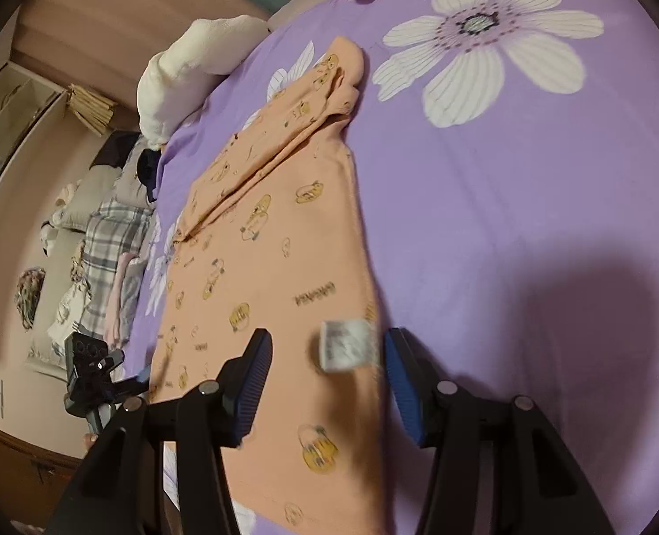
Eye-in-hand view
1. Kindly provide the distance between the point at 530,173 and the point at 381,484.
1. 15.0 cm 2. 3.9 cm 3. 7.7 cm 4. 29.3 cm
1. 15.0 cm
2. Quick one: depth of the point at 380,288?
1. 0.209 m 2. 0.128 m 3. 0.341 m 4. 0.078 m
2. 0.128 m
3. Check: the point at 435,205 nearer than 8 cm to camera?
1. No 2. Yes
1. No
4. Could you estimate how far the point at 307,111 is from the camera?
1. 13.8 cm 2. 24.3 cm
2. 24.3 cm
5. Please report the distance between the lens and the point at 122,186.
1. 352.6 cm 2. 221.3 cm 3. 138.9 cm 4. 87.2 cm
4. 87.2 cm
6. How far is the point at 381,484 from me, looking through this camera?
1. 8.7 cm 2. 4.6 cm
1. 8.7 cm
